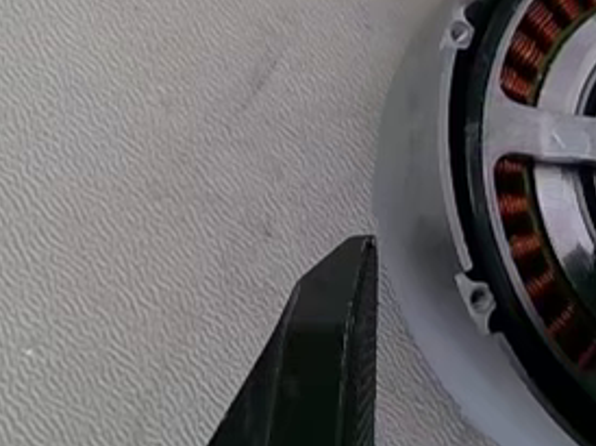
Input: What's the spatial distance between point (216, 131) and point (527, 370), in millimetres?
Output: I get 58 mm.
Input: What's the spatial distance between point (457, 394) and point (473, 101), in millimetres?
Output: I get 41 mm.
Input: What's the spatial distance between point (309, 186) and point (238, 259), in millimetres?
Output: I get 16 mm.
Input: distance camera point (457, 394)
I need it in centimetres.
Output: Estimated at 11.7 cm.
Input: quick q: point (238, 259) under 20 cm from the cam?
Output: yep
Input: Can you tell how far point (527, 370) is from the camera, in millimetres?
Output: Maybe 98 mm.
